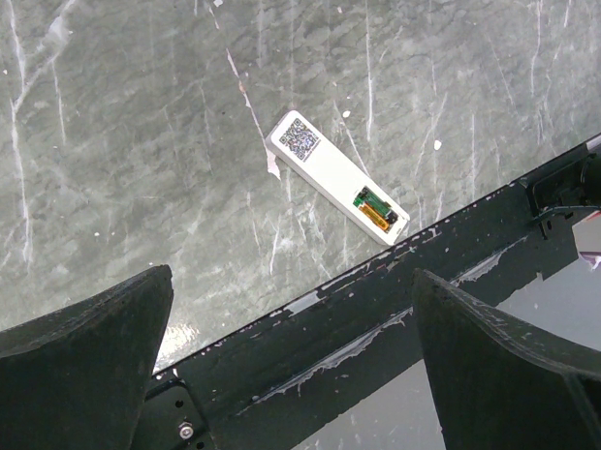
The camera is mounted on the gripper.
Operator: Guess how far the spot at pixel (171, 379) is from the lens.
Robot: Roughly 33.3 centimetres
Operator: Range to the spot at pixel (104, 194)?
Robot: Roughly 31.3 centimetres
Operator: What distance separates the spot at pixel (72, 160) from the camera?
Robot: Roughly 30.5 centimetres
